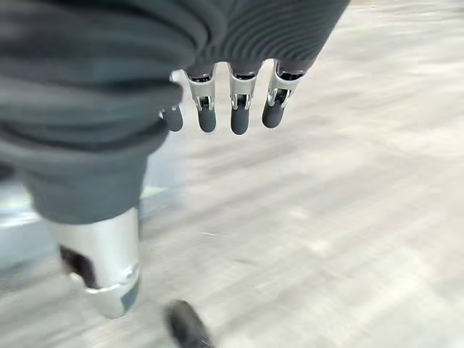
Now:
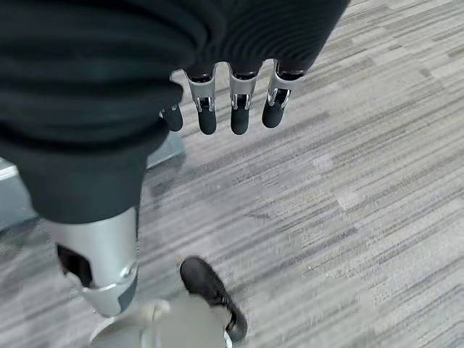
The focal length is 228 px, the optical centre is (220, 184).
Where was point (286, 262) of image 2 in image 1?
[269, 307]
